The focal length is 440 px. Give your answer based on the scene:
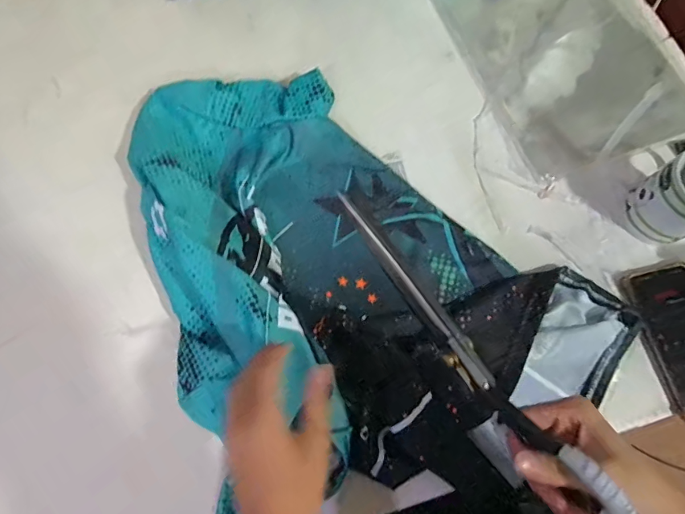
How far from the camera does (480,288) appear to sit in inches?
20.18

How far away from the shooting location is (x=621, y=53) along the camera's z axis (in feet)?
2.109

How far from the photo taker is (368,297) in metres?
0.499

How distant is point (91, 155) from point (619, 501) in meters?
0.668

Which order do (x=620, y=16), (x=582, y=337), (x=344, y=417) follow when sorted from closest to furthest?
(x=344, y=417) < (x=582, y=337) < (x=620, y=16)

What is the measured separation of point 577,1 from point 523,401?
0.619m

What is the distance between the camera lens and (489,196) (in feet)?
1.820

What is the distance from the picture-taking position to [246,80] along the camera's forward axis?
1.873ft

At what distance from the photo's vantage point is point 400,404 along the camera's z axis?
45.0 cm

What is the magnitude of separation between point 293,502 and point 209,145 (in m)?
0.429

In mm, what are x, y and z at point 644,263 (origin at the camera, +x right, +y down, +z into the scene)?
(354, 8, 527)

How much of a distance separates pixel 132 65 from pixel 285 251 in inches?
13.43

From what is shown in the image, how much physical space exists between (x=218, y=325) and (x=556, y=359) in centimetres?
36.6

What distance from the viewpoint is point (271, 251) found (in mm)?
502

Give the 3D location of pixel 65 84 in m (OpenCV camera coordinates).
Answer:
(-0.378, -0.235, 0.586)

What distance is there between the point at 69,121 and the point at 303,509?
57.0 centimetres

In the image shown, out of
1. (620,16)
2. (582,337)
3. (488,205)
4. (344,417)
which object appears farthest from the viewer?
(620,16)

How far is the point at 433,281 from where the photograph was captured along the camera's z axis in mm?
519

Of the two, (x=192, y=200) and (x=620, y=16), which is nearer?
(x=192, y=200)

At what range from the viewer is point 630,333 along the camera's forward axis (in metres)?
0.484

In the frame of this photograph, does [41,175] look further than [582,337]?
Yes

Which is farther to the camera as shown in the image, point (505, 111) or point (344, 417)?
point (505, 111)

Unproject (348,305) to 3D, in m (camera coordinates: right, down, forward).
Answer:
(0.007, 0.055, 0.495)
